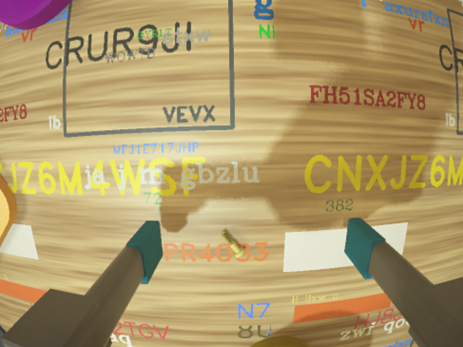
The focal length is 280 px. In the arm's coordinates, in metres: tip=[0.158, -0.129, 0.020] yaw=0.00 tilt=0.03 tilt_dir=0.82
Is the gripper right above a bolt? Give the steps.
Bolt: at (233, 245)
Where the gripper would land: (252, 223)
Offset right in the image ≈ -0.012 m
Offset up in the image ≈ -0.013 m
Image right, in the arm's axes = (cos(yaw), sin(yaw)) = (cos(0.00), sin(0.00)) = (1.000, 0.000)
Image up, in the arm's axes = (-sin(yaw), cos(yaw)) = (0.000, 1.000)
Move = offset right * image right + offset up * image up = -0.012 * (1.000, 0.000) + (-0.013) * (0.000, 1.000) = (-0.012, -0.013) m
Goal = tip + move = (0.158, -0.129) + (-0.012, -0.013) = (0.146, -0.142) m
Distance to move = sqrt((-0.012)^2 + (-0.013)^2) = 0.018 m
Lined up (within 0.02 m)? 0.018 < 0.02, so yes
